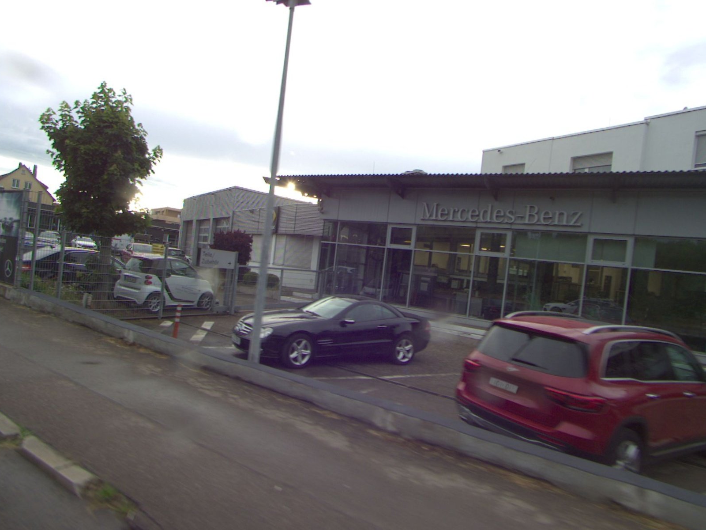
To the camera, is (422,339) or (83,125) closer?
(422,339)

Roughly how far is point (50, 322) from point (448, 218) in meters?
13.0

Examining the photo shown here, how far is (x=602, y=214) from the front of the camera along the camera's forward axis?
14091 millimetres

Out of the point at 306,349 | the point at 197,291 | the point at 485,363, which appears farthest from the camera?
the point at 197,291

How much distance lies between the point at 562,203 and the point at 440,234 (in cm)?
812

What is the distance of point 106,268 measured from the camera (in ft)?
37.4

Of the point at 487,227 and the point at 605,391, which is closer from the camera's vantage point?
the point at 605,391

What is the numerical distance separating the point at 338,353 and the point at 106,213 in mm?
7019

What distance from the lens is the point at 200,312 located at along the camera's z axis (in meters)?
13.0

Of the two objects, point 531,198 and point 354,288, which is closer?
point 531,198

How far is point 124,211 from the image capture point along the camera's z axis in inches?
462

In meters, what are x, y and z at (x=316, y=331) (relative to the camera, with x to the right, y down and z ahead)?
(-0.70, 1.22, 8.17)

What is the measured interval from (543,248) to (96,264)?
1399cm

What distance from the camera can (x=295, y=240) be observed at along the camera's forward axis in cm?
2617

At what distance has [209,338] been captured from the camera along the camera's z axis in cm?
984

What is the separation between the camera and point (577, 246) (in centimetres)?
1480

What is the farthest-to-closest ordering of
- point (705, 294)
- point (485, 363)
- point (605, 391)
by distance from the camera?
point (705, 294) → point (485, 363) → point (605, 391)

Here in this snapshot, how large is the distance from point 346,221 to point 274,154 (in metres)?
13.7

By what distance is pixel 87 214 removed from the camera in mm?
10543

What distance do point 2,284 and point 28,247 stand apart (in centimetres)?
121

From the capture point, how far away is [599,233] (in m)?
14.2

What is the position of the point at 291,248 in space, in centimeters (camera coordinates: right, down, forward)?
(-372, -96, 2622)

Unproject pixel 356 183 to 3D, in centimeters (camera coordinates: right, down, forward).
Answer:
(13, -322, 1806)
